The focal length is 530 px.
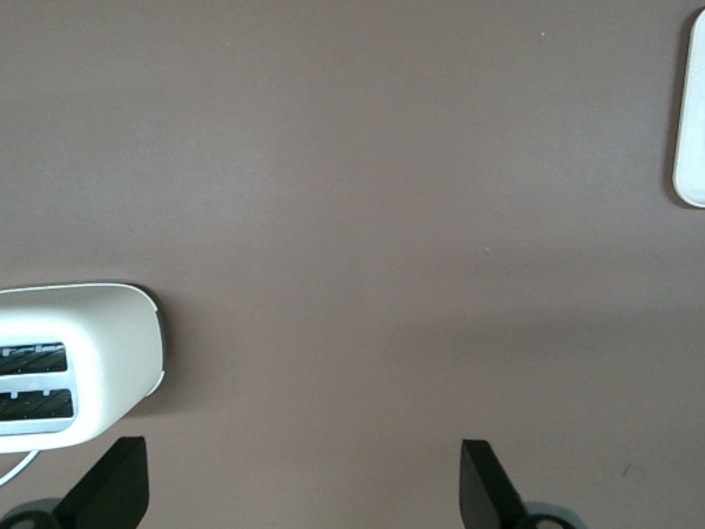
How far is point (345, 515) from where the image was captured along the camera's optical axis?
632 mm

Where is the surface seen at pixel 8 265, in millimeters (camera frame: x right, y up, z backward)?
(-394, -2, -595)

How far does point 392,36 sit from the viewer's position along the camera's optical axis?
1.916 feet

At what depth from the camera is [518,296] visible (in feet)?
2.012

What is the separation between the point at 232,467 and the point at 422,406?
0.236m

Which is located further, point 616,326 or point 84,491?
point 616,326

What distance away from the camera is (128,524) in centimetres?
13.7

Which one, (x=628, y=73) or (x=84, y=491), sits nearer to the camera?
(x=84, y=491)

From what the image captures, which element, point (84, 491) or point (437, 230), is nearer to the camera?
point (84, 491)

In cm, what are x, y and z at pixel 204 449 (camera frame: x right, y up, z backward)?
(-17.5, -21.9, -62.0)

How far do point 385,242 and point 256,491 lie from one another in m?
0.332

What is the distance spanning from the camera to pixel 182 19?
0.576 meters

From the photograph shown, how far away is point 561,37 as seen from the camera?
58.9 centimetres

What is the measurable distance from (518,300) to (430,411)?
0.164 meters

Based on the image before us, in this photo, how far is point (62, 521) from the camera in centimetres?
11.4

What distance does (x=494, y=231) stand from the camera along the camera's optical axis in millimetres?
606

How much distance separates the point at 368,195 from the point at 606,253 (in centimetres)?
27.8
